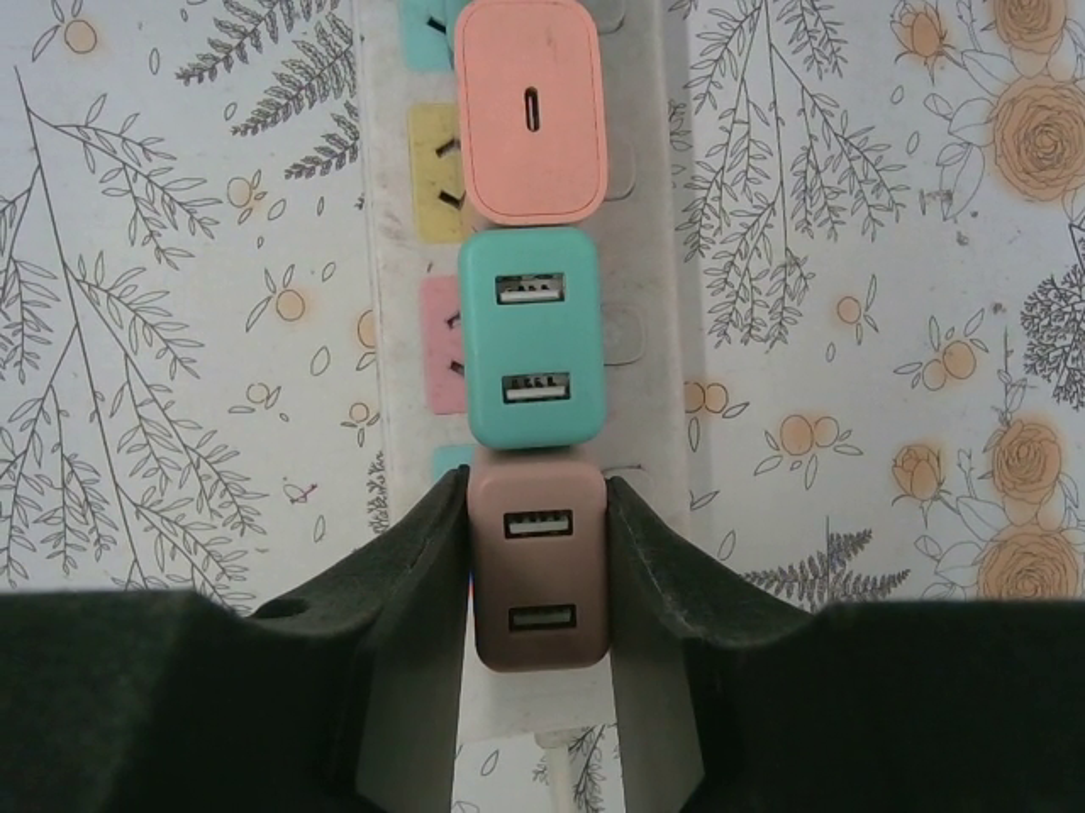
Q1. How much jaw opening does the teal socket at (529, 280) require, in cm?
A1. 2.6

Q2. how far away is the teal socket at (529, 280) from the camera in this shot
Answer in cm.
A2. 12.3

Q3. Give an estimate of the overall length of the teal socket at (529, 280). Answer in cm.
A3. 4.0

